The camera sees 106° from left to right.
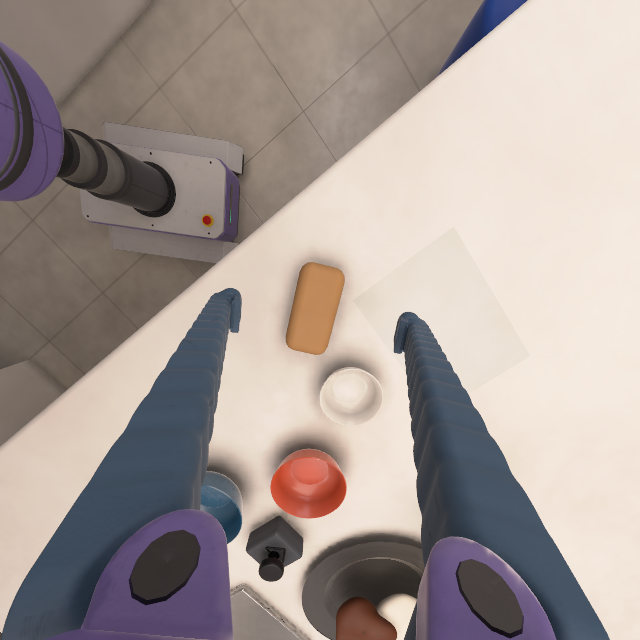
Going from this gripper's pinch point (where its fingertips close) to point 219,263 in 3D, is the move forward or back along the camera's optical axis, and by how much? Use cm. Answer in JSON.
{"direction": "forward", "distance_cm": 10.0}

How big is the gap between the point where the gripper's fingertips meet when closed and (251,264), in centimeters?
17.4

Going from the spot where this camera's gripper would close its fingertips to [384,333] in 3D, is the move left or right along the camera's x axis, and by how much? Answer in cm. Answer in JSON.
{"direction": "right", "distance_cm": 11.6}

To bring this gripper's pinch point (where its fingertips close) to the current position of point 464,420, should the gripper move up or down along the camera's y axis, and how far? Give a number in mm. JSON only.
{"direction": "down", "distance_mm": 43}

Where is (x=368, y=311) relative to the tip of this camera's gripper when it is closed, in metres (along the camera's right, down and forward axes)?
(0.085, -0.013, 0.115)

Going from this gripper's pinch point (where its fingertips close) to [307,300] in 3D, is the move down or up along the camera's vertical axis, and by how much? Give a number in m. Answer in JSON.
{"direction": "up", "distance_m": 0.028}

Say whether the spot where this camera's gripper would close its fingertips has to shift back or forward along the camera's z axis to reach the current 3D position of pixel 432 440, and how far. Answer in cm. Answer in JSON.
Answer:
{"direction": "back", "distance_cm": 21.5}

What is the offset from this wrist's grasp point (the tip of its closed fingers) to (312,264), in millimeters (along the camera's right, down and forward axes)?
(-11, -83, 66)

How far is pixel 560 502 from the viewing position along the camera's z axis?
0.515 m

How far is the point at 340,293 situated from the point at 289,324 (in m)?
0.097

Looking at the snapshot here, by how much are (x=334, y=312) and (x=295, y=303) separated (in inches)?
2.51

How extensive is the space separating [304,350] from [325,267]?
138 millimetres

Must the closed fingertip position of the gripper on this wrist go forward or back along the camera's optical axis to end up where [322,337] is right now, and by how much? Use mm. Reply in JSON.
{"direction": "forward", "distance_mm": 85}

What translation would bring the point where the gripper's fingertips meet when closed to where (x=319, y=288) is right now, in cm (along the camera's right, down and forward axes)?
(0.0, -4.6, 6.5)

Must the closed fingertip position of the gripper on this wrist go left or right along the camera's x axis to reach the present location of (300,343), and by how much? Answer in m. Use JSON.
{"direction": "left", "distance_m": 0.031}

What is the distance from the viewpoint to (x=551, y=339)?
1.406 ft

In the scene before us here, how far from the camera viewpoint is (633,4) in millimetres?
318

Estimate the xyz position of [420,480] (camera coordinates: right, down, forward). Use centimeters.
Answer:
(3.8, 6.1, 9.2)

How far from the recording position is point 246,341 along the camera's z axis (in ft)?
1.415

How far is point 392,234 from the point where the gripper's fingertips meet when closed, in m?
0.199
